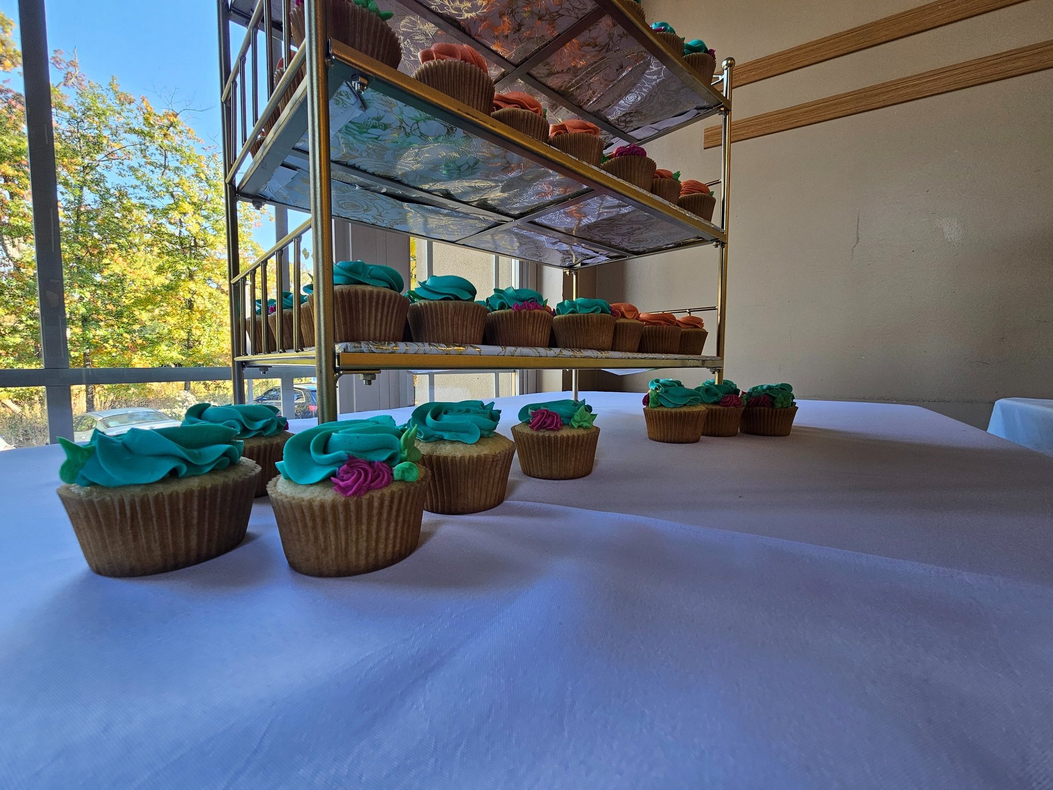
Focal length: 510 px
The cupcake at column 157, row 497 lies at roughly 183 mm from the camera.
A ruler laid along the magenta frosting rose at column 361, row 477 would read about 22 mm.
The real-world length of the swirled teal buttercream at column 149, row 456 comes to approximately 67 mm.
